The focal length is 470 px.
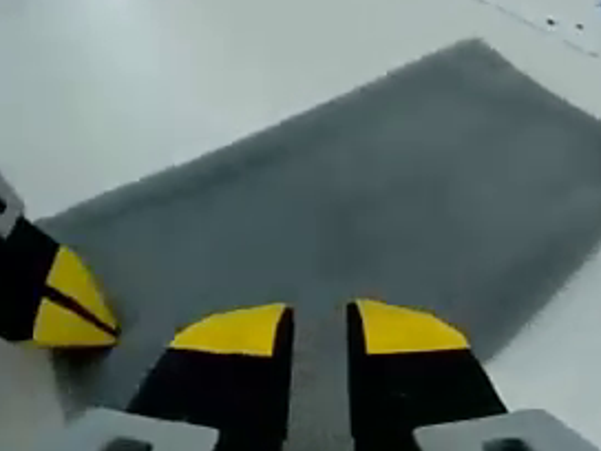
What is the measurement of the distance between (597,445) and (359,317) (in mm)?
165

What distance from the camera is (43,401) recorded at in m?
0.192

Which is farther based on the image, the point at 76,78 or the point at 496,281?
the point at 76,78

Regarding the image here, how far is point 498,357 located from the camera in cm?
20.6

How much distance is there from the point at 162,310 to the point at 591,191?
0.858 ft

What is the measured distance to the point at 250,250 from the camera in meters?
0.244

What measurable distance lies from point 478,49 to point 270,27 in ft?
0.602

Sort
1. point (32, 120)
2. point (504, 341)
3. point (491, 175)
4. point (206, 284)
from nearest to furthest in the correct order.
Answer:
point (504, 341) < point (206, 284) < point (491, 175) < point (32, 120)

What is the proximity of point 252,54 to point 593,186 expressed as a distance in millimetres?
276

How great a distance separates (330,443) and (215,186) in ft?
0.515

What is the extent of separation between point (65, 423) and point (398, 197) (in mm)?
213

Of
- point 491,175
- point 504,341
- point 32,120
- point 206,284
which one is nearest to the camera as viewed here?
point 504,341

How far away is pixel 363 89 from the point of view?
325 millimetres

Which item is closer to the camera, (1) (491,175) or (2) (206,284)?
(2) (206,284)

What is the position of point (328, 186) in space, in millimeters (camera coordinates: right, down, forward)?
(16, -22, 269)

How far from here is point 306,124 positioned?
30.1 cm

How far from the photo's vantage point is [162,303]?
225mm

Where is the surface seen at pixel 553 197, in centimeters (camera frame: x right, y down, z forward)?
(15.6, -0.9, 26.1)

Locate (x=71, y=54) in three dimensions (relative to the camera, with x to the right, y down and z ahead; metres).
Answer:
(-0.206, -0.141, 0.360)

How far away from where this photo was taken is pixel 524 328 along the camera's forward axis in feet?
0.700

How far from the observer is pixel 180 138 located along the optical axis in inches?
11.72

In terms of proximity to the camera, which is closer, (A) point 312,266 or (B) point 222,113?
(A) point 312,266

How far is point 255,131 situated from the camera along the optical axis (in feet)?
0.982
